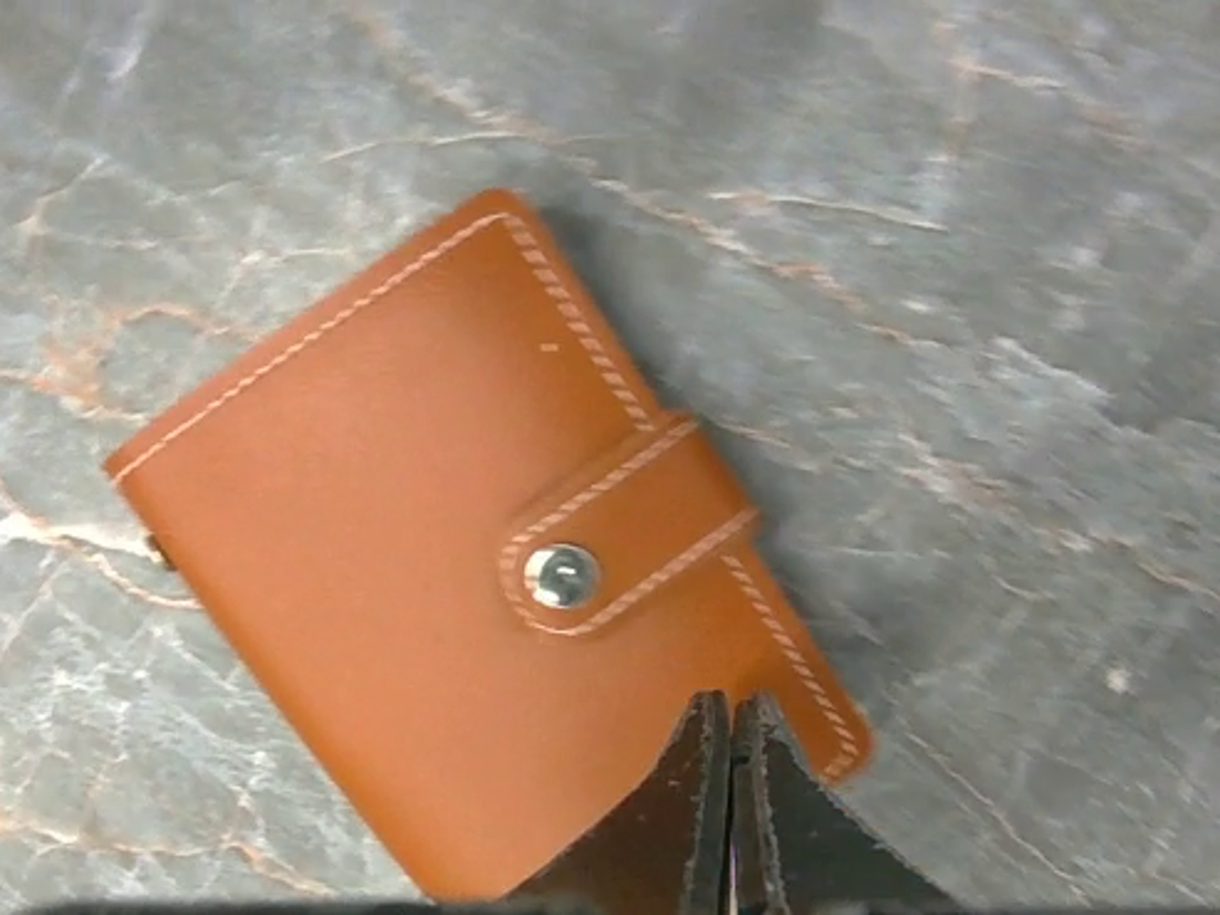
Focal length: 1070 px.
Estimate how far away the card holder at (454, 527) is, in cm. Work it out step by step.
True size ~ 8.0 cm
Edges: (305, 738), (710, 446)
Apparent size = sqrt((710 - 305)**2 + (738 - 446)**2) = 499 px
Depth = focal length * true size / apparent size = 1070 * 8.0 / 499 = 17.2 cm
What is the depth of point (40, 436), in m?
0.17
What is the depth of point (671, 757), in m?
0.12
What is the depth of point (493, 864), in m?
0.17
